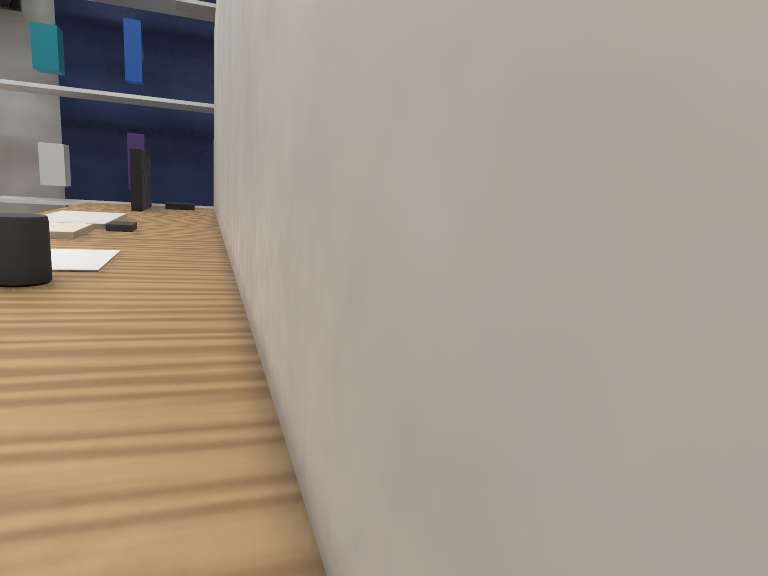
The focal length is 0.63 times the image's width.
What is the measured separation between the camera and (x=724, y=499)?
0.067m

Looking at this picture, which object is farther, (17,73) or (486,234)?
(17,73)

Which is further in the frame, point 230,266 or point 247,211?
point 230,266

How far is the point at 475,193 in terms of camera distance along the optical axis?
5.09 inches

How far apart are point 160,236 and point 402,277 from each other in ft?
6.037

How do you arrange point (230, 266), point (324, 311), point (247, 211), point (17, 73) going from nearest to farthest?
1. point (324, 311)
2. point (247, 211)
3. point (230, 266)
4. point (17, 73)

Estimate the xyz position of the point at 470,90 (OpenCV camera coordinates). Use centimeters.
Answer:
(2.3, -5.3, 13.2)

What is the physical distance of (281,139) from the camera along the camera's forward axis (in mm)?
454

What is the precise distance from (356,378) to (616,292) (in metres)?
0.161

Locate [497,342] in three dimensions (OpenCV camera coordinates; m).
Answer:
(0.028, 0.013, 0.120)

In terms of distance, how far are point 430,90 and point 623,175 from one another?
3.43 inches

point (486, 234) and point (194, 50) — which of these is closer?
point (486, 234)

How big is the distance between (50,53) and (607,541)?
5.003m

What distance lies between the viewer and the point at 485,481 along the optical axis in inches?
4.92

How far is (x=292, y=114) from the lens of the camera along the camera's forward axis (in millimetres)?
397

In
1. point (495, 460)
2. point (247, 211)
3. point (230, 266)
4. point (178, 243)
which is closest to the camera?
point (495, 460)

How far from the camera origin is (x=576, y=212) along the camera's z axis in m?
0.094

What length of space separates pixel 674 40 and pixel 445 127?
7.6 cm

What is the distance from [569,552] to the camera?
96 mm

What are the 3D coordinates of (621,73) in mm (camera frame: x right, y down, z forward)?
(41, -37, 84)

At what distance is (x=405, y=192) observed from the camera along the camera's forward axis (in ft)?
0.572

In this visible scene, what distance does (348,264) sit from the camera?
0.244m

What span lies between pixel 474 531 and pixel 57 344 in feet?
2.209
